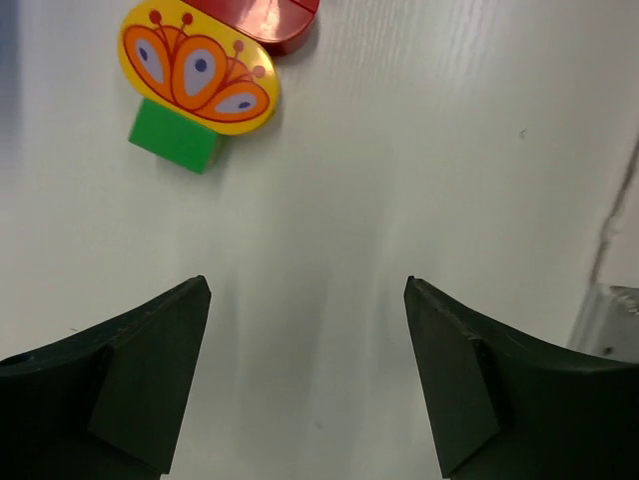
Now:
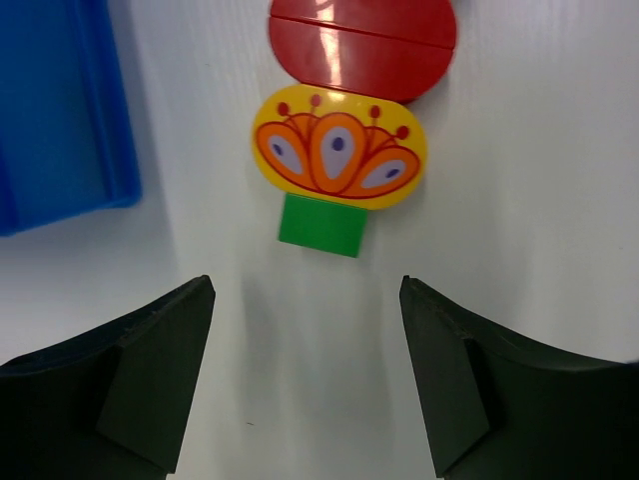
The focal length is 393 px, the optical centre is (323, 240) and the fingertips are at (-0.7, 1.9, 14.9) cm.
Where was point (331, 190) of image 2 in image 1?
[187, 105]
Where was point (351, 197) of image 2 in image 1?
[204, 117]
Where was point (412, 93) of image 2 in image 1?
[274, 39]
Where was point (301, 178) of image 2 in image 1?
[160, 87]
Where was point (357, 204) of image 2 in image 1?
[209, 125]
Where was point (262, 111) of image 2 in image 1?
[134, 12]
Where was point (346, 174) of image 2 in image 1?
[203, 95]
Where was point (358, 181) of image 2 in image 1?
[213, 104]
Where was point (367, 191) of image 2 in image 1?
[220, 115]
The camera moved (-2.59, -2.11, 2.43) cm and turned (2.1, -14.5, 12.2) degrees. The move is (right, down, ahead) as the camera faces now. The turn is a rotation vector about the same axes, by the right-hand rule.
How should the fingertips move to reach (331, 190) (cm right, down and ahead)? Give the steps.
In image 1: (187, 105)
Lens distortion: small
With the camera's turn undone = (187, 105) rotated by (-2.1, 14.5, -12.2) degrees = (270, 148)
Shift in x = 270 − 331 = -61 px
Pixels from centre = 270 − 323 = -53 px
Depth = (focal length × move right − pixels from centre × move ahead) / shift = (393 × (-2.59) − (-53) × 2.43) / (-61) = (-1017.87 − (-128.79)) / (-61) = -889.08 / (-61) = 14.6 cm
Right of the camera = (x − centre x) × depth / focal length = (331 − 323) × 14.6 / 393 = 0.3 cm
Down from the camera = (y − centre y) × depth / focal length = (190 − 240) × 14.6 / 393 = -1.9 cm
From the fingertips = (right, down, depth) − fingertips = (0.3, -1.9, 14.6) − (-0.7, 1.9, 14.9) = (1.0, -3.8, -0.3) cm
Between the fingers? no
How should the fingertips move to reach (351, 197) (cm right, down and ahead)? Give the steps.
In image 1: (204, 117)
Lens distortion: small
With the camera's turn undone = (204, 117) rotated by (-2.1, 14.5, -12.2) degrees = (287, 154)
Shift in x = 287 − 351 = -64 px
Pixels from centre = 287 − 323 = -36 px
Depth = (focal length × move right − pixels from centre × move ahead) / shift = (393 × (-2.59) − (-36) × 2.43) / (-64) = (-1017.87 − (-87.48)) / (-64) = -930.39 / (-64) = 14.5 cm
Right of the camera = (x − centre x) × depth / focal length = (351 − 323) × 14.5 / 393 = 1.0 cm
Down from the camera = (y − centre y) × depth / focal length = (197 − 240) × 14.5 / 393 = -1.6 cm
From the fingertips = (right, down, depth) − fingertips = (1.0, -1.6, 14.5) − (-0.7, 1.9, 14.9) = (1.7, -3.5, -0.4) cm
Between the fingers? no
